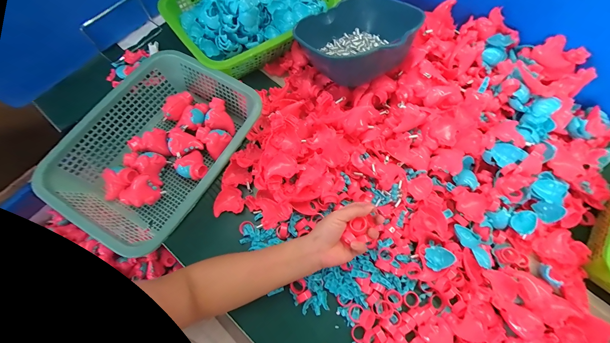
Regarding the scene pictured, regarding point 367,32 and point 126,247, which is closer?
point 126,247

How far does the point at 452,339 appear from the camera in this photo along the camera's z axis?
16.87 inches

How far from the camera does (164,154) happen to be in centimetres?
54.9

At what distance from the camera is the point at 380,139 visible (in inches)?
20.53

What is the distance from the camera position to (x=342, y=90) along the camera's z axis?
569 mm

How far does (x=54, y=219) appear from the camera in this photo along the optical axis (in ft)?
3.023

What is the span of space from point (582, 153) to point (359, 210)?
17.21 inches

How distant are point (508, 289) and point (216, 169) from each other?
1.717 ft

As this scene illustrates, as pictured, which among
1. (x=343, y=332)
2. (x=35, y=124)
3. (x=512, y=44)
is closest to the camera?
(x=343, y=332)

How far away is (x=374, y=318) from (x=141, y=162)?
491 mm

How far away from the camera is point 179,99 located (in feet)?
1.818

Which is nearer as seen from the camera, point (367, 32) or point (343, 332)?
point (343, 332)

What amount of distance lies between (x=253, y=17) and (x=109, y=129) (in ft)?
1.169

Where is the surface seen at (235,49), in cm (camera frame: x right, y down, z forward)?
(-14.4, -25.4, 57.1)

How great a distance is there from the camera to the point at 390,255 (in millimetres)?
471

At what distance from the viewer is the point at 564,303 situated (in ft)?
1.460

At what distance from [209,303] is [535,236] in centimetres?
56.1

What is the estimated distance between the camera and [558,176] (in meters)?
0.481

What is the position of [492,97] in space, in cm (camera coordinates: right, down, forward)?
(35.6, -14.0, 52.0)

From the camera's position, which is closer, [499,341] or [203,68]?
[499,341]

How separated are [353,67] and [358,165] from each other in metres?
0.193

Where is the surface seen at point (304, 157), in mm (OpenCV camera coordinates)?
(0, -27, 527)

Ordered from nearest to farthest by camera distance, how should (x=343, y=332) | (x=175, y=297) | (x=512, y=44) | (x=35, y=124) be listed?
(x=175, y=297), (x=343, y=332), (x=512, y=44), (x=35, y=124)
